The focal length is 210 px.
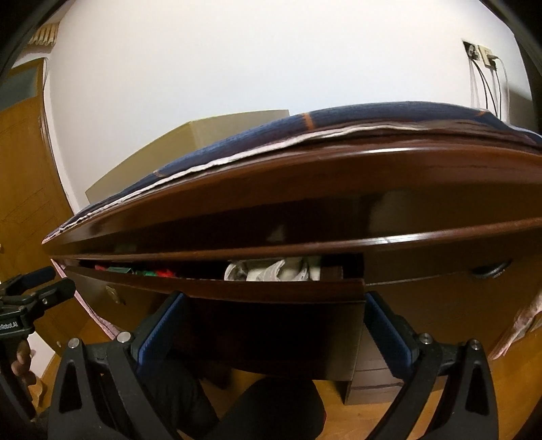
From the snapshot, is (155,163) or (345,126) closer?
(345,126)

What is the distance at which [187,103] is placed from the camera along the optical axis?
1.997 feet

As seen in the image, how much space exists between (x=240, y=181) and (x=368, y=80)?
0.652 metres

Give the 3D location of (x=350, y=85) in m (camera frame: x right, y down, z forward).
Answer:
(0.234, -0.446, 0.491)

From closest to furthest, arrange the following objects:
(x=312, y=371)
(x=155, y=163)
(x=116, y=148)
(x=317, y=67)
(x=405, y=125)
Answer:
(x=405, y=125), (x=312, y=371), (x=155, y=163), (x=317, y=67), (x=116, y=148)

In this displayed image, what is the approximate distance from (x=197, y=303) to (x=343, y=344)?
8.2cm

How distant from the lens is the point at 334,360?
99 mm

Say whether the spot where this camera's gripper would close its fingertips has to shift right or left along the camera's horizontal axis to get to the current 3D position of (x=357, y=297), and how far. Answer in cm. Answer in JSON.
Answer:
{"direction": "right", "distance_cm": 3.6}

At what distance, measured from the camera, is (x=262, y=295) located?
99mm

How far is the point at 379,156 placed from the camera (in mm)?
74

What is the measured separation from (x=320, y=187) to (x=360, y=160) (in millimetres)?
21

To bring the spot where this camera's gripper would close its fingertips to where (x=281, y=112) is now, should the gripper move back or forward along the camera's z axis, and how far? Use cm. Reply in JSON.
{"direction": "forward", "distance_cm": 18.9}

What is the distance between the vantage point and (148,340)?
0.064 m

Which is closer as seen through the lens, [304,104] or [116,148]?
[304,104]

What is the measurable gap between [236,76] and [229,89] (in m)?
0.053

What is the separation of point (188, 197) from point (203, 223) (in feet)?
0.062

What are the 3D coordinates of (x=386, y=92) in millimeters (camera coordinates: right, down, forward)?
(348, -434, 471)

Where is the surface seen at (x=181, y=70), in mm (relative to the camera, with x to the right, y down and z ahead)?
(-338, -590, 534)

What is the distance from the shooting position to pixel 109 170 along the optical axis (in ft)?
2.751

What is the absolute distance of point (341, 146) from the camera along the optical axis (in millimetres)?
84

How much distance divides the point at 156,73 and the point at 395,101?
87.1 cm

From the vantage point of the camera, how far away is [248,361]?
0.381 feet

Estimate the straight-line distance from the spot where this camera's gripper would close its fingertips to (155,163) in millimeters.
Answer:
164

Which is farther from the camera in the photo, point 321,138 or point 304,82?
point 304,82

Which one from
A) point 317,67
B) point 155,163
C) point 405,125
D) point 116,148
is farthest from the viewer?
point 116,148

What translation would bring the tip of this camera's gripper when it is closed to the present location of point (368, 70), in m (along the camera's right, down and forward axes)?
(0.287, -0.531, 0.317)

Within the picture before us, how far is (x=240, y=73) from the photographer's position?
0.530m
